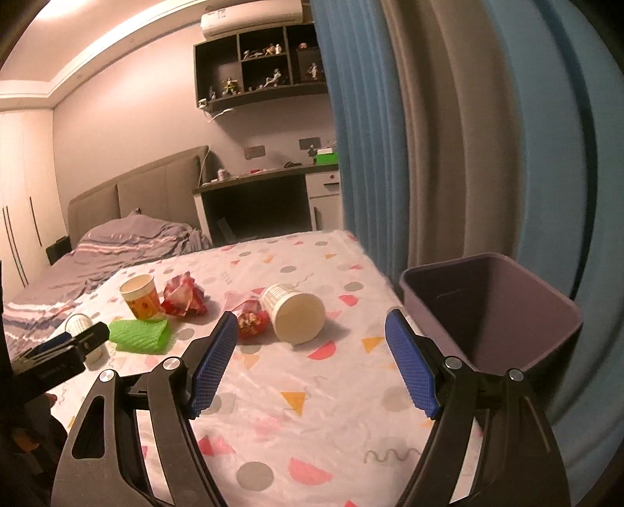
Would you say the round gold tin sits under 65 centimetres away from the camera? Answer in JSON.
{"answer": null}
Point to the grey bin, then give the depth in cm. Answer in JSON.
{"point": [495, 312], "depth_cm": 35}
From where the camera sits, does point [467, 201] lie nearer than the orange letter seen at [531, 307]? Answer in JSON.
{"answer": null}
